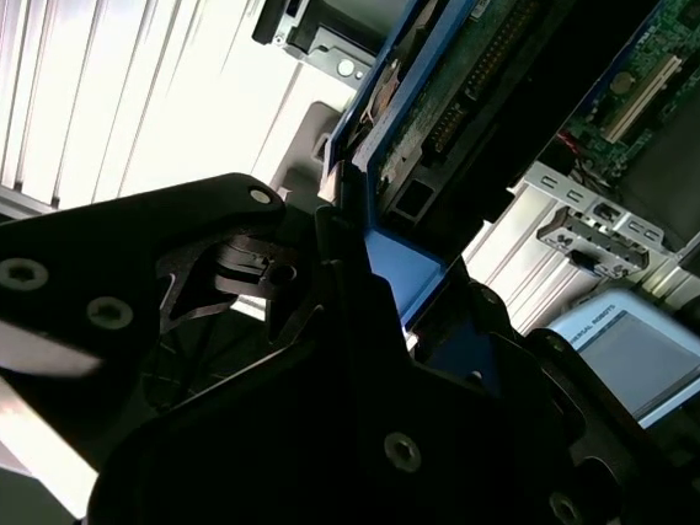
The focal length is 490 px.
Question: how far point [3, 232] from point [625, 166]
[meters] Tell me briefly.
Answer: Close to 0.520 m.

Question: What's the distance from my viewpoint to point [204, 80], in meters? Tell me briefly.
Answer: About 0.458 m from the camera.

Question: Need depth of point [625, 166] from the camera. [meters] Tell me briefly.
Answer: 0.470 m from the camera.

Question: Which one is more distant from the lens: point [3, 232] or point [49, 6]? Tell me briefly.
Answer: Point [49, 6], by depth.

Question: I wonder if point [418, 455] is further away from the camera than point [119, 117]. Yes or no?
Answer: No.

